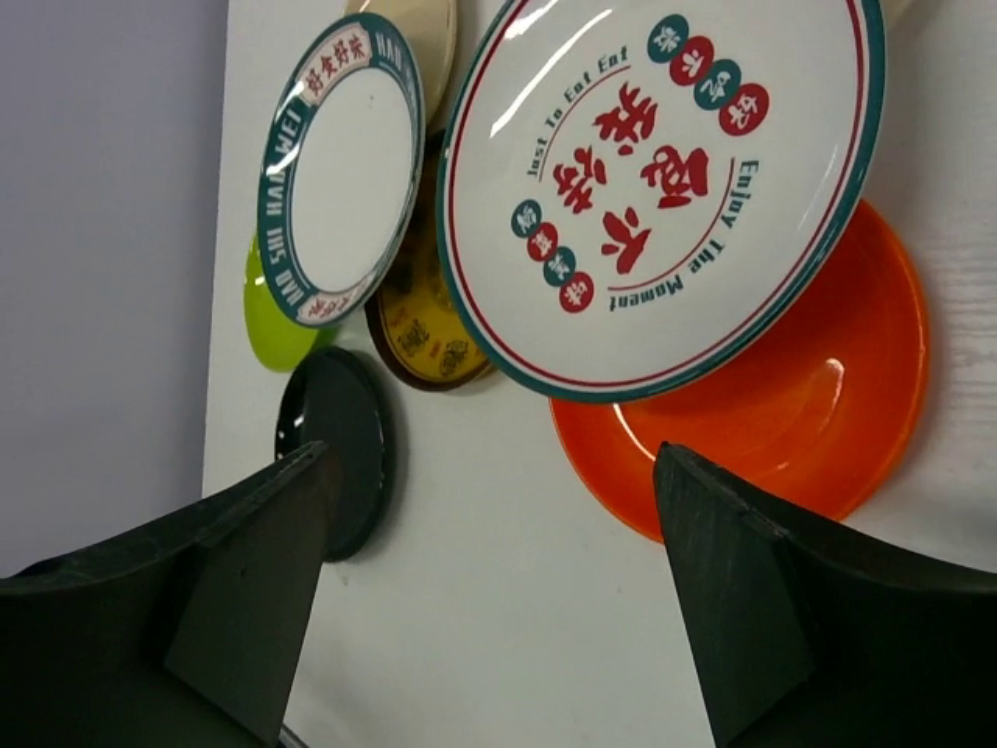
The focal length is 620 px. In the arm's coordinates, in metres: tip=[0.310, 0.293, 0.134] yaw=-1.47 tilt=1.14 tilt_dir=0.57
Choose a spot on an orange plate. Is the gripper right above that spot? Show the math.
Orange plate: pixel (779, 405)
Where the gripper would land: (728, 444)
Offset right in the image ≈ 0.020 m
Offset up in the image ≈ 0.014 m
Image right, in the arm's axes = (cos(yaw), sin(yaw)) = (cos(-1.47), sin(-1.47)) = (0.101, -0.995)
Image up, in the arm's axes = (-sin(yaw), cos(yaw)) = (0.995, 0.101)
Move = offset right × image right + offset up × image up = 0.020 × (0.101, -0.995) + 0.014 × (0.995, 0.101) = (0.016, -0.018) m
New position = tip + move = (0.310, 0.293) + (0.016, -0.018) = (0.326, 0.275) m
Distance to move = √(0.016² + (-0.018)²) = 0.024 m
Lined up (within 0.02 m)? 0.024 ≥ 0.02, so no
